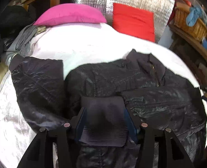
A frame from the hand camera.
Give me the direct distance from the red cushion near (133, 22) to the black shiny jacket near (119, 77). I need it in cm. No need to be exact. Say it as you would aloud. -> Sixty-three centimetres.
How far away does the spot at pixel (68, 129) sit from the point where this was shot, in cm? No need to be exact. Say it as you would aloud. -> Seven centimetres.
Kindly provide the distance between the spot at pixel (68, 134) and the white bed near (84, 39). I need it in cm. No need to be exact. Say it as you would aloud. -> Forty centimetres.
